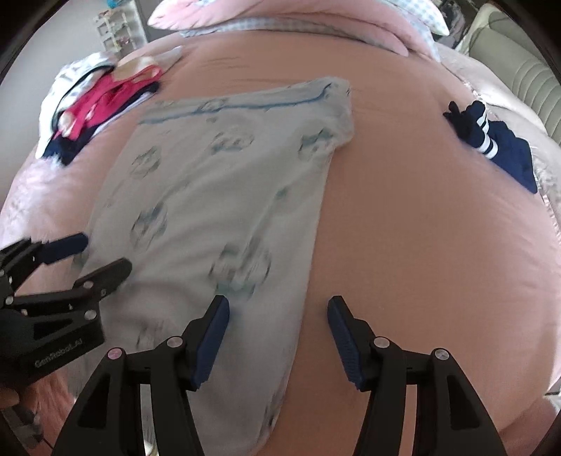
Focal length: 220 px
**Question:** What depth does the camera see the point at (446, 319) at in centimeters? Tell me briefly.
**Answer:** It's about 11.2 cm away.

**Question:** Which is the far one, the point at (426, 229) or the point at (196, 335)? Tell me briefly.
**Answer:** The point at (426, 229) is further away.

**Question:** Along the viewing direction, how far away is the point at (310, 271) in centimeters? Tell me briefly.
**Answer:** I'd estimate 13.2 cm.

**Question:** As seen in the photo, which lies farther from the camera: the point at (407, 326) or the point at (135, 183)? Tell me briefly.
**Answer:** It's the point at (135, 183).

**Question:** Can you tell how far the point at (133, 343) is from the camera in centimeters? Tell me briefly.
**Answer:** Maybe 11.2 cm.

